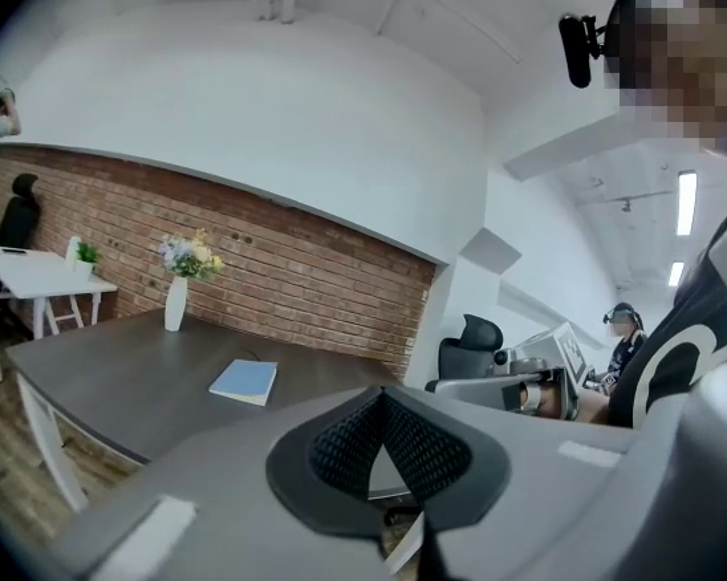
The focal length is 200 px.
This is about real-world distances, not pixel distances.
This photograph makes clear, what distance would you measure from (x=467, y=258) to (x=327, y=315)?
85.4 cm

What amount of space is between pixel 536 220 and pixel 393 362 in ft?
5.601

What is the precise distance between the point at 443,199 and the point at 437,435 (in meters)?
1.233

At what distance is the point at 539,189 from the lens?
1376 millimetres

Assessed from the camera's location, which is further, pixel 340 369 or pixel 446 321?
pixel 446 321

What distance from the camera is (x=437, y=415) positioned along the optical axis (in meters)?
0.073

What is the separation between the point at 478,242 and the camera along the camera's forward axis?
96.5cm

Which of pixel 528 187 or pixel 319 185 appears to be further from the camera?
pixel 528 187

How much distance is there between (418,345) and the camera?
1.152 meters

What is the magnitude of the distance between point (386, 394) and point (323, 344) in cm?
99.3

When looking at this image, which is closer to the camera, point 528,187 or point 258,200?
point 258,200

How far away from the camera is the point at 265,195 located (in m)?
0.864

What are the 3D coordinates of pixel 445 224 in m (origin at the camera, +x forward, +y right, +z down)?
(1.059, 0.463, -0.380)

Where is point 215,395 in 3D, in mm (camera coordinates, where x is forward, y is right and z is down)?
(408, -373, 259)

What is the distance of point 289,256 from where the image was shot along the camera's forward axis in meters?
0.981

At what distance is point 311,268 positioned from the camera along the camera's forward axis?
1.012 metres

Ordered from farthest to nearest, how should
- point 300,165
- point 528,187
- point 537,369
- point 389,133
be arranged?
1. point 528,187
2. point 389,133
3. point 300,165
4. point 537,369

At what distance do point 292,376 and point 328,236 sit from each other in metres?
0.693

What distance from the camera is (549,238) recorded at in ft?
4.627

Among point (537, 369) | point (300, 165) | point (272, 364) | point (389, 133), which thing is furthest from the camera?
point (389, 133)

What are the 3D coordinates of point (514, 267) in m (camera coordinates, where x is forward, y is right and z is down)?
(1.242, 1.106, -0.177)

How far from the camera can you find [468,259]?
3.485 feet

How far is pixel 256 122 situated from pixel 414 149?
860 mm
